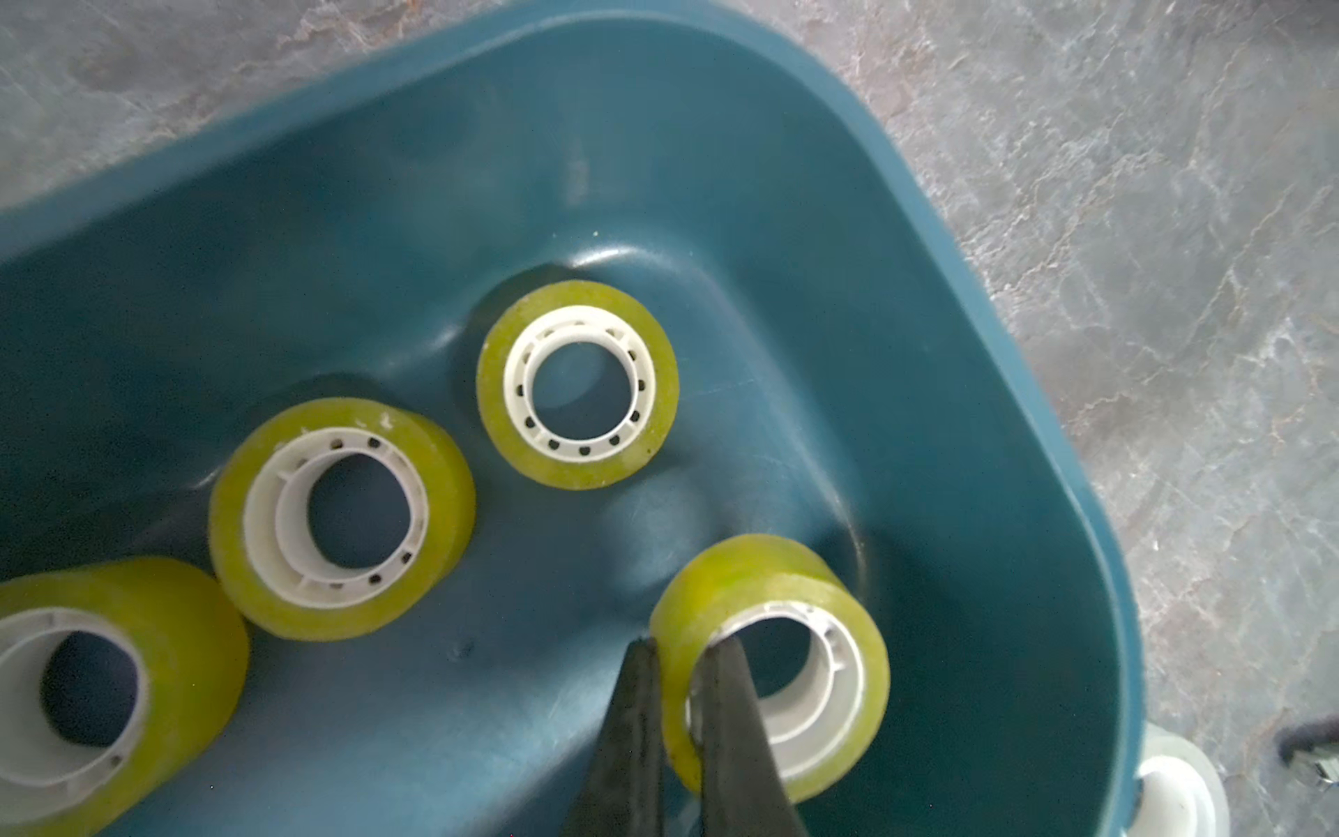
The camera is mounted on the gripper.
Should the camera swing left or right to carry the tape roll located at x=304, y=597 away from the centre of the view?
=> right
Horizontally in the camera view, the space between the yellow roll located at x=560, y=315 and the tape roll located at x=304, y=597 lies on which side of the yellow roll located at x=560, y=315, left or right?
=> left
